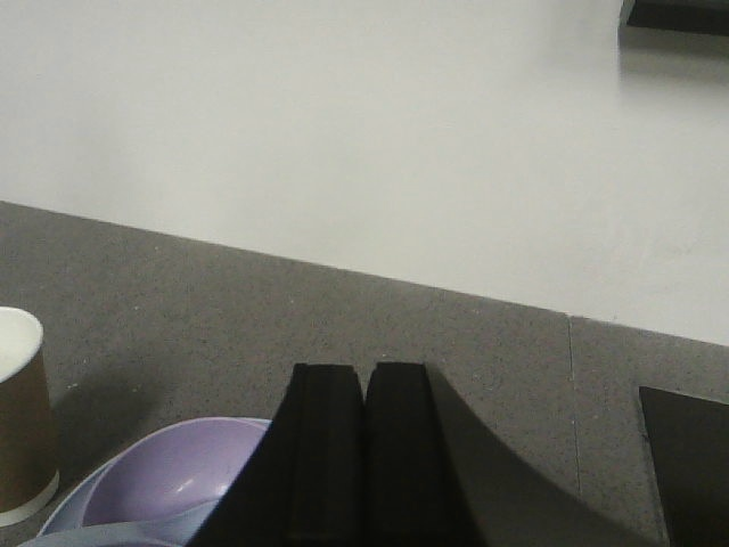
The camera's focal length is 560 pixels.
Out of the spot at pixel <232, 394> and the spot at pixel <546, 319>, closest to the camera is the spot at pixel <232, 394>.
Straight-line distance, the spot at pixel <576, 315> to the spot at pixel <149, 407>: 45.9 cm.
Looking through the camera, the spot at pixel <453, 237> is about 63.9 cm away.
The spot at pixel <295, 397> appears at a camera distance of 9.9 cm.
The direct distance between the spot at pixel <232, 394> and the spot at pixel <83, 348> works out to 16.3 cm.
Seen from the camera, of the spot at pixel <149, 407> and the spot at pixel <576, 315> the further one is the spot at pixel <576, 315>.
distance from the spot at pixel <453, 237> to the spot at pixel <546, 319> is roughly 13.8 cm
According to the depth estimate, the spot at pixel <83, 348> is 54.9 cm from the camera.
